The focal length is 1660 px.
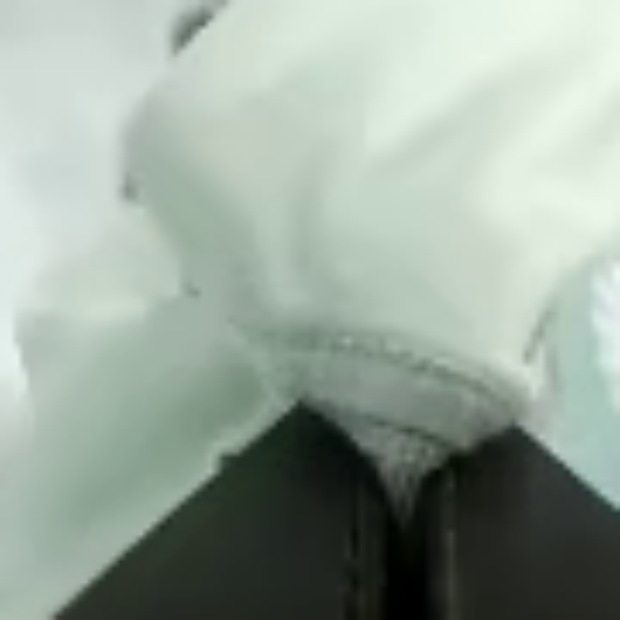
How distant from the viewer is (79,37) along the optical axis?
608 mm

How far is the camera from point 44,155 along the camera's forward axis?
581 mm

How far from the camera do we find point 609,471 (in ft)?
2.454

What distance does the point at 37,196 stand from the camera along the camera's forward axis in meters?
0.574

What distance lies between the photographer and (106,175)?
598 millimetres

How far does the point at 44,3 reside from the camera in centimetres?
60.1
